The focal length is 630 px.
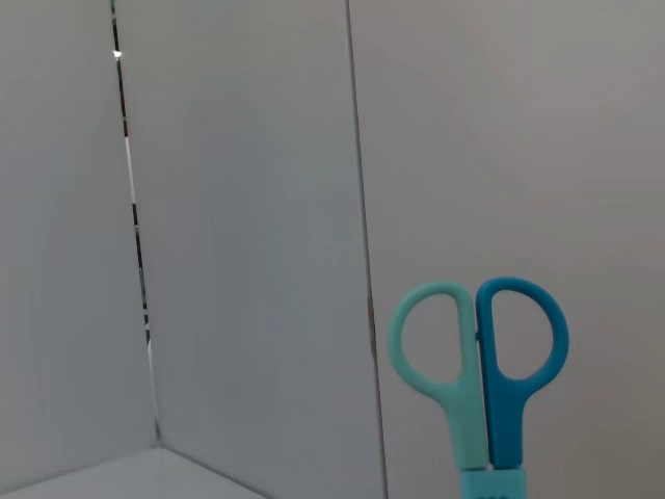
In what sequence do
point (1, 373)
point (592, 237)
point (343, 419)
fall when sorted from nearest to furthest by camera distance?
point (592, 237), point (343, 419), point (1, 373)

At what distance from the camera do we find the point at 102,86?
0.75m

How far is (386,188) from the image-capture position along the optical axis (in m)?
0.47

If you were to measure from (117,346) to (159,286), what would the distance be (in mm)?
94

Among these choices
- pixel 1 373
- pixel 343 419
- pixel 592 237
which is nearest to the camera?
pixel 592 237

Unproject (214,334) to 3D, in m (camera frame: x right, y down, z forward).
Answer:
(-0.134, 0.089, 0.676)

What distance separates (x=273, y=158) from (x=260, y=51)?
0.311 feet

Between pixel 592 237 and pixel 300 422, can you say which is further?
pixel 300 422

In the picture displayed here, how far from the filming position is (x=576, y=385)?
1.229 feet

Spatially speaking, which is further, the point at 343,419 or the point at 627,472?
the point at 343,419

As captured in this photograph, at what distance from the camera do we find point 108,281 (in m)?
0.76

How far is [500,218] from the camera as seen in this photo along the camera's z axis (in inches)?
15.71

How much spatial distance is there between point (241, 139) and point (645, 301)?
15.23 inches

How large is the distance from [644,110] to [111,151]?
2.011 ft

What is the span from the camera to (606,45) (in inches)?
13.41

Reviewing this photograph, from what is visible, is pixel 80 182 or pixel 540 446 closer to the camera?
pixel 540 446

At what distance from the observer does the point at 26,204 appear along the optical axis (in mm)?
705

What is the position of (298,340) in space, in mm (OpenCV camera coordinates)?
(-37, 81, 568)

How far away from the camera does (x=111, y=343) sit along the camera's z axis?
767 millimetres

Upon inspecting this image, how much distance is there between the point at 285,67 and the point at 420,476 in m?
0.35

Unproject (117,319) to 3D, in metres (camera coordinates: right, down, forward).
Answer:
(-0.270, 0.084, 0.771)

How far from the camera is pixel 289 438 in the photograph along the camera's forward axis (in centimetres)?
59.5

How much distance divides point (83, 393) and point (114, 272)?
0.15 metres
